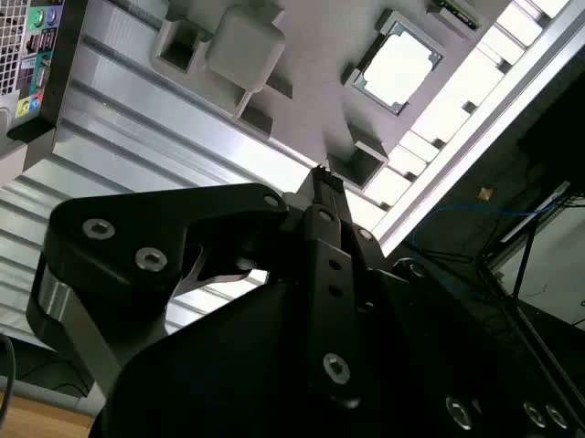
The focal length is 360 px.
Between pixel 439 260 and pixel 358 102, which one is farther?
pixel 439 260

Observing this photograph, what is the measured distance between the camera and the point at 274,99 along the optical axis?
12.06 inches

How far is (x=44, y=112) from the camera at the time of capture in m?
0.300

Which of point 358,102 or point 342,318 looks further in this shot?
point 358,102

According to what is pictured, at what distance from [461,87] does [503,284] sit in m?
1.276

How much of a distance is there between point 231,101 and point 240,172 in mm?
71

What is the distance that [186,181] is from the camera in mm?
355

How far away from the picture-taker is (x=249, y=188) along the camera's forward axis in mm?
120

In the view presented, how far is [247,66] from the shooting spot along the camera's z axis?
16.1 centimetres

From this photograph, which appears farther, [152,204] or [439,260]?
[439,260]

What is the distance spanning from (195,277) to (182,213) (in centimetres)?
2.5

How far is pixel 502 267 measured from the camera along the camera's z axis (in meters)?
1.305

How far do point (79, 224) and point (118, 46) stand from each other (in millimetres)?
269

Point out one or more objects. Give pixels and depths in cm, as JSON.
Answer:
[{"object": "cpu", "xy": [395, 67], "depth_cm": 27.9}, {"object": "tray", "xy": [302, 101], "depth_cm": 30.8}]

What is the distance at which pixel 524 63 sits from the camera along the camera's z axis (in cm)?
29.6

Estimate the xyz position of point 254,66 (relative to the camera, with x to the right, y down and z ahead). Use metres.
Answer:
(-0.016, -0.067, 0.161)

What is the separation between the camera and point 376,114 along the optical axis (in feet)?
1.027

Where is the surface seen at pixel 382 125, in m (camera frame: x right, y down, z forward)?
(0.081, -0.080, 0.319)
